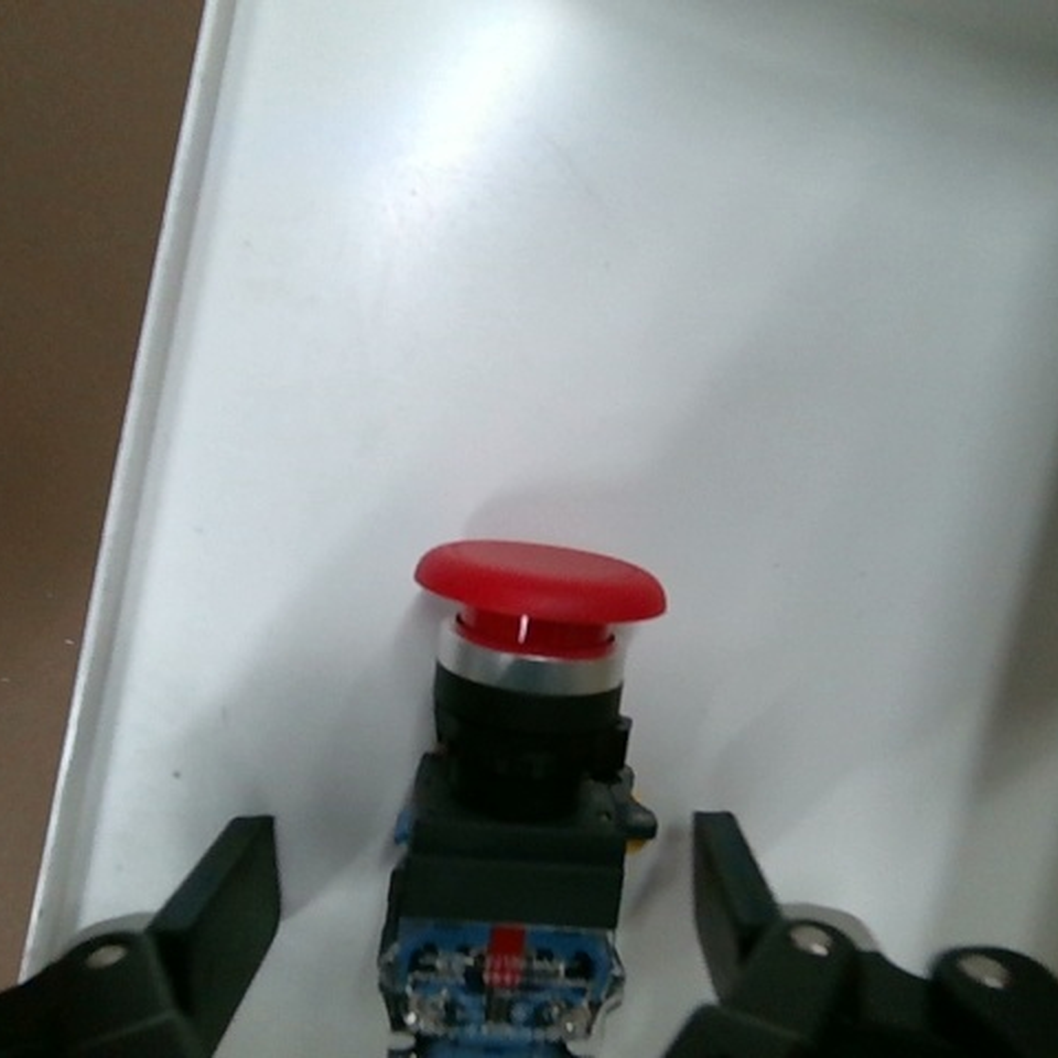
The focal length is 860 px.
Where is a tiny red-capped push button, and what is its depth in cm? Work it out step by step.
Position in the image: (547, 600)
Edge pixels: (424, 588), (661, 612)
Apparent size = √((661 - 424)² + (612 - 588)²) = 238 px
Physical size ≈ 3.4 cm
Distance from the camera = focal length · physical size / apparent size = 860 · 3.4 / 238 = 12.3 cm
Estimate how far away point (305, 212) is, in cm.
14.1
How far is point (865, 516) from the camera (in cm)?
15.7
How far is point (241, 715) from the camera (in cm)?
14.8
